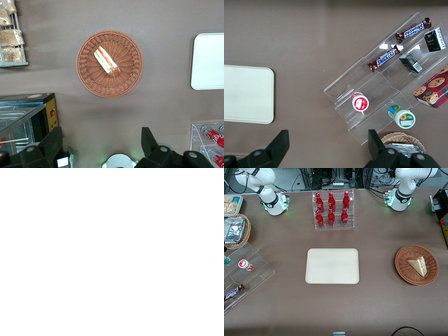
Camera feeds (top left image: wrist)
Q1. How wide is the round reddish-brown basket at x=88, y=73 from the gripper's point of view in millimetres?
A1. 292

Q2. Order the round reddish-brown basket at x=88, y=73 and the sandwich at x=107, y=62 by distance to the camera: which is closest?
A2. sandwich

